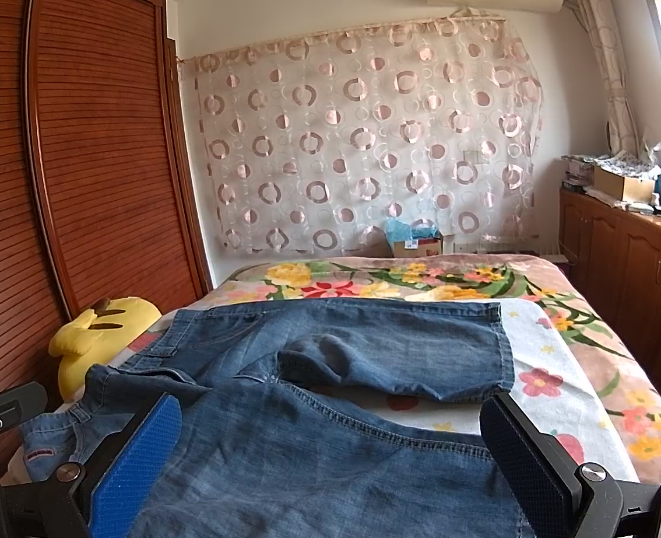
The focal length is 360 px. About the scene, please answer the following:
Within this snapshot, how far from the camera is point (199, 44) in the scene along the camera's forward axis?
214.6 cm

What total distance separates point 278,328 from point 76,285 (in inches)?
36.66

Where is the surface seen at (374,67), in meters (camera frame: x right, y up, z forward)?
(0.269, 1.248, 1.979)

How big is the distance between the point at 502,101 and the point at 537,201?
649 mm

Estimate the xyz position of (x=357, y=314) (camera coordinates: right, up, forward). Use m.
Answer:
(0.027, -0.046, 0.370)

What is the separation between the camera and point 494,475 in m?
0.154

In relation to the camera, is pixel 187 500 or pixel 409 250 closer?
pixel 187 500

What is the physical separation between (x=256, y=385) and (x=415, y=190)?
208.1 cm

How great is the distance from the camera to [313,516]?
5.73 inches

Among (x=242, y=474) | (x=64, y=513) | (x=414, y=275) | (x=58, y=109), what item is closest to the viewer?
(x=64, y=513)

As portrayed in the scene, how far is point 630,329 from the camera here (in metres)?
1.187

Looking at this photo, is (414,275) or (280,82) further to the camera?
(280,82)

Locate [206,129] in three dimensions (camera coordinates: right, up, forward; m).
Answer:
(-0.854, 0.981, 2.286)

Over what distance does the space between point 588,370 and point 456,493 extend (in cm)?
60.6

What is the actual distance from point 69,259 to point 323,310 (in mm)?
941

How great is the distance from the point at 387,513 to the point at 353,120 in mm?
2213

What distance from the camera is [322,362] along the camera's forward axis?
0.268 m

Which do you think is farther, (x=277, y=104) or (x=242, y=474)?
(x=277, y=104)

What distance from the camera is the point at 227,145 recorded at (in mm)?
2292

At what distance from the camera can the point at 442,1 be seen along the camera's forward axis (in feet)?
5.646

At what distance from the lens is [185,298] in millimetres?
1506

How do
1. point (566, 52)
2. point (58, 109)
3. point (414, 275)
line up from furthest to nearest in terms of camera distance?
1. point (566, 52)
2. point (414, 275)
3. point (58, 109)

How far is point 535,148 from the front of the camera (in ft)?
6.178
